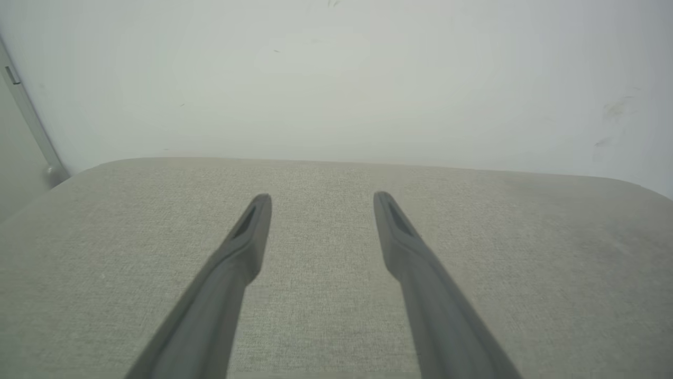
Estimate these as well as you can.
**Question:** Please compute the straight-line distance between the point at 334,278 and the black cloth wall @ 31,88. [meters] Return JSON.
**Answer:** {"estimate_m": null}

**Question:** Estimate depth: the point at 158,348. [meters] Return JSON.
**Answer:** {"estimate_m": 0.05}

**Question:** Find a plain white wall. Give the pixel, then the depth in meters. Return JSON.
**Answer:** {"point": [337, 79], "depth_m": 0.55}

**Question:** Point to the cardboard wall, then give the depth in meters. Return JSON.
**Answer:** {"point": null, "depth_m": null}

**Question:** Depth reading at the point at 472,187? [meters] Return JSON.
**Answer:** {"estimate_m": 0.42}

